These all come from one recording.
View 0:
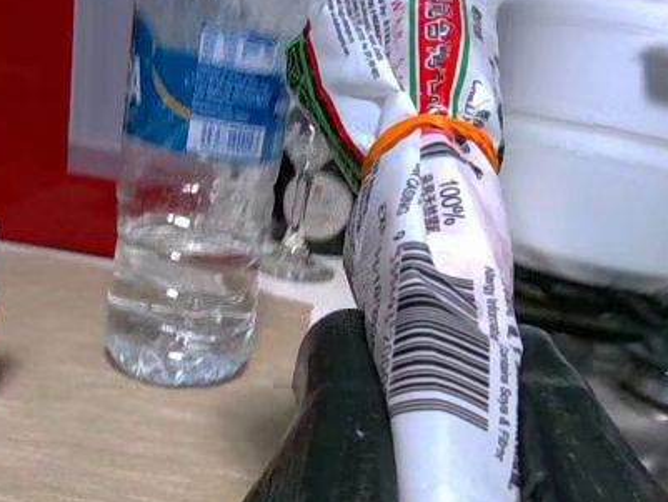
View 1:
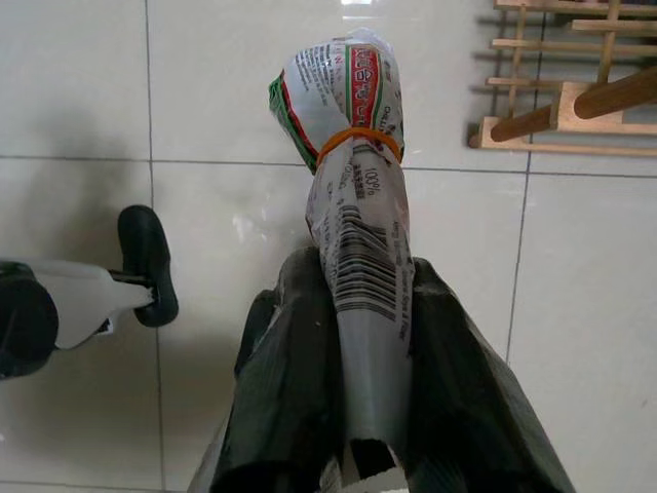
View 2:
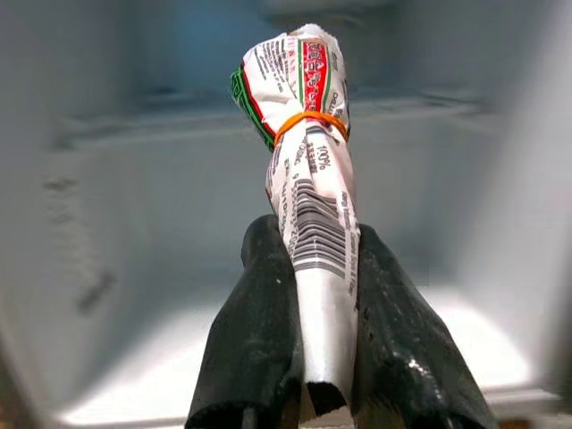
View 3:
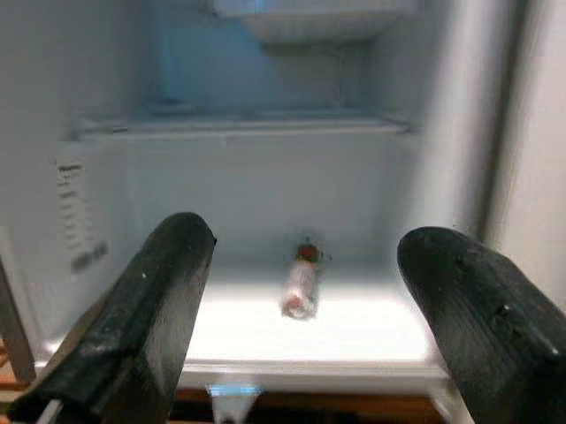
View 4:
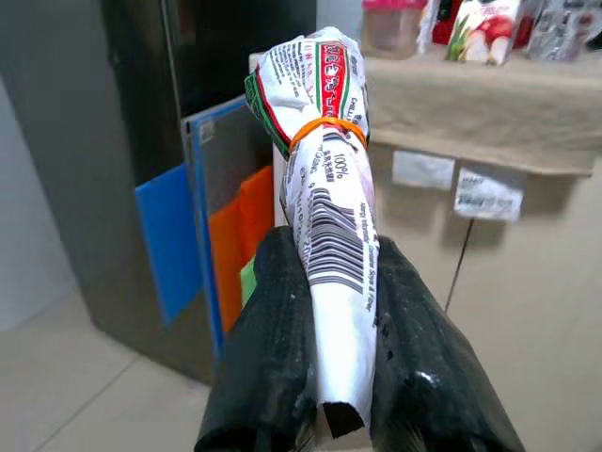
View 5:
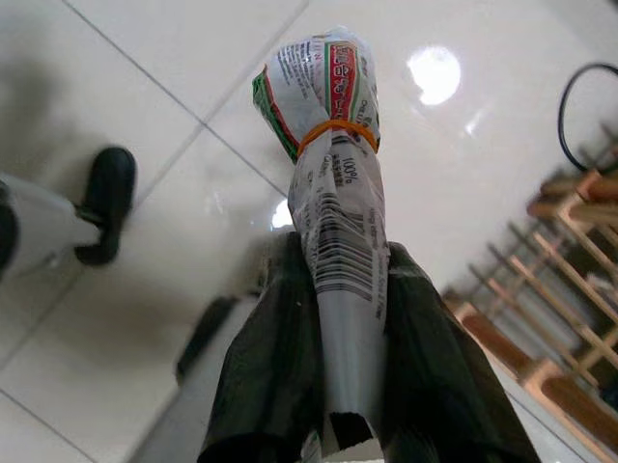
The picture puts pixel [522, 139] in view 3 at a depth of eighteen centimetres.
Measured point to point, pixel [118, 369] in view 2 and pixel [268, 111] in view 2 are twenty-eight centimetres apart.
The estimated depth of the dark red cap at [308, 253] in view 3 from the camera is forty-four centimetres.
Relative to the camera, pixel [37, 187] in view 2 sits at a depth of twenty-five centimetres.
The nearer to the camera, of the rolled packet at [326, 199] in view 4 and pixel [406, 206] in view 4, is the rolled packet at [326, 199] in view 4.
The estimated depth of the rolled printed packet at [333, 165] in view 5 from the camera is nine centimetres.
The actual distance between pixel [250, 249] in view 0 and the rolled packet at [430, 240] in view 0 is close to nineteen centimetres.
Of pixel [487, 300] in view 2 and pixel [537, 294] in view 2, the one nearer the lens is pixel [537, 294] in view 2.
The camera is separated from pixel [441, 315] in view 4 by six centimetres.
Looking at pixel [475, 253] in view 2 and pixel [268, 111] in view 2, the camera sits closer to pixel [268, 111] in view 2.
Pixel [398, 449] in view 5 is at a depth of six centimetres.
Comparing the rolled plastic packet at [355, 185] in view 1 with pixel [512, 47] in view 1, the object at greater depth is pixel [512, 47] in view 1.
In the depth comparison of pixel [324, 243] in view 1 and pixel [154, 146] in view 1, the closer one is pixel [324, 243] in view 1.
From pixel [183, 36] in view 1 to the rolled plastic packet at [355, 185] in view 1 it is sixty-two centimetres.
